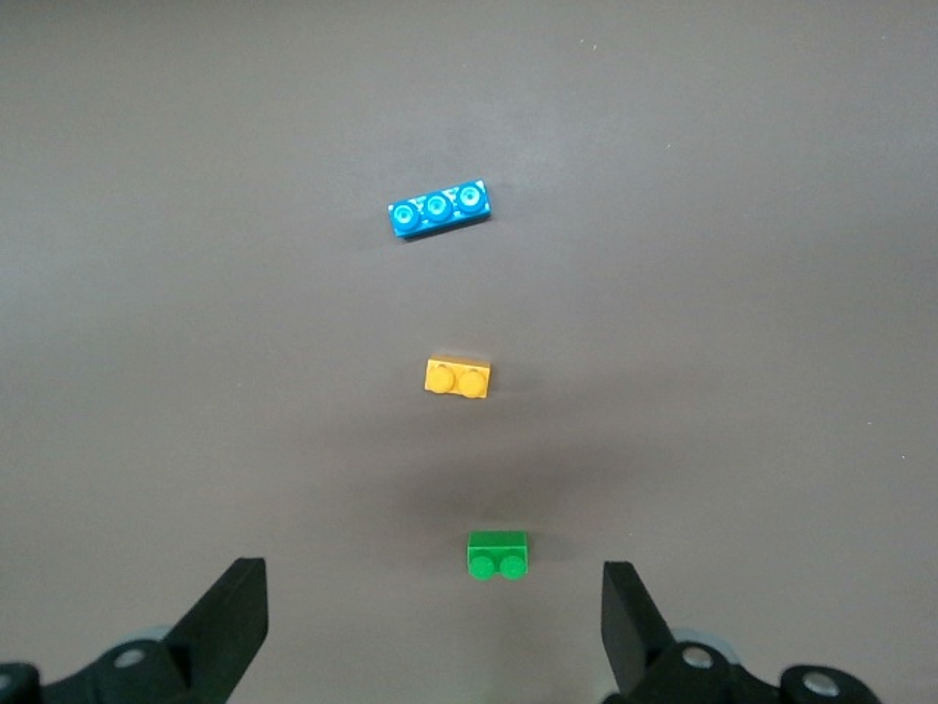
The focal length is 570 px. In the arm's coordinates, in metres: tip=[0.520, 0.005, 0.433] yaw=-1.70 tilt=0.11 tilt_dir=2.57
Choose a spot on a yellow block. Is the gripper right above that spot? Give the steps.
Yellow block: at (458, 379)
Where the gripper would land: (483, 339)
Gap right in the picture ≈ -0.024 m
Gap up in the picture ≈ -0.032 m
Picture right, in the arm's axes = (cos(yaw), sin(yaw)) = (cos(-1.70), sin(-1.70)) = (-0.129, -0.992)
Picture up, in the arm's axes = (-sin(yaw), cos(yaw)) = (0.992, -0.129)
Move = gap right × picture right + gap up × picture up = -0.024 × (-0.129, -0.992) + (-0.032) × (0.992, -0.129) = (-0.029, 0.028) m
Goal = tip + move = (0.520, 0.005) + (-0.029, 0.028) = (0.491, 0.033) m
Length of the move = √((-0.029)² + 0.028²) = 0.040 m
Lined up (within 0.02 m)? 0.040 ≥ 0.02, so no
